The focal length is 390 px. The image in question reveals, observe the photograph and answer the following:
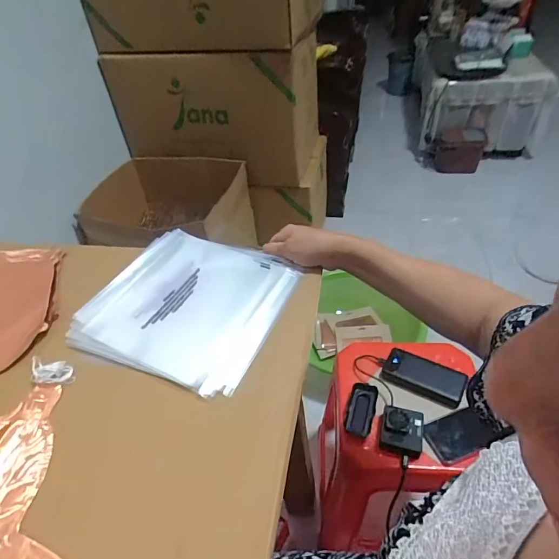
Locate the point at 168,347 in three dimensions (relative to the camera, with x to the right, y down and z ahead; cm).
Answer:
(-13.1, 8.0, 46.6)

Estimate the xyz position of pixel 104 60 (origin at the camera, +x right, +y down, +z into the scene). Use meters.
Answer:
(-0.522, -0.654, 1.176)

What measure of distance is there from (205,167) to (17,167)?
2.283 ft

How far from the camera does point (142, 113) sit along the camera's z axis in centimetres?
135.2

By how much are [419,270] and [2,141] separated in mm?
1500

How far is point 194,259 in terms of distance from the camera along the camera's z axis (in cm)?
56.3

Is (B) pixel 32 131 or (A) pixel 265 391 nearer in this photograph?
(A) pixel 265 391

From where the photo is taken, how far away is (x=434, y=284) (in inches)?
19.10

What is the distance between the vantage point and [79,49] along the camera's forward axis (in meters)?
1.137

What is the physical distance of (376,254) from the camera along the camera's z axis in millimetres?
507

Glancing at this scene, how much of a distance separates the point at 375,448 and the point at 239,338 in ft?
1.333

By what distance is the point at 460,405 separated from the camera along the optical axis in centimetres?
75.2

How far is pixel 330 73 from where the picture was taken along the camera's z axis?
2400 mm

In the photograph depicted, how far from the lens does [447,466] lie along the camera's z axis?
68.4 cm

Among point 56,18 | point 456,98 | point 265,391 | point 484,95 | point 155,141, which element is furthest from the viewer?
point 456,98

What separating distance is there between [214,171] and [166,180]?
0.184 meters

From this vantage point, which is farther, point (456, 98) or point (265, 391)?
point (456, 98)

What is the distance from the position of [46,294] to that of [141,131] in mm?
1030

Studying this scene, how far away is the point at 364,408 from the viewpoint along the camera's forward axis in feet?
2.516

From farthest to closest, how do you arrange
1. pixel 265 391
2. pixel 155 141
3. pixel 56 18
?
pixel 155 141
pixel 56 18
pixel 265 391

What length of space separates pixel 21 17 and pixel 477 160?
235.0 centimetres

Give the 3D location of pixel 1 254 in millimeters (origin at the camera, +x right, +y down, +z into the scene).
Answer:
(-446, -40, 634)
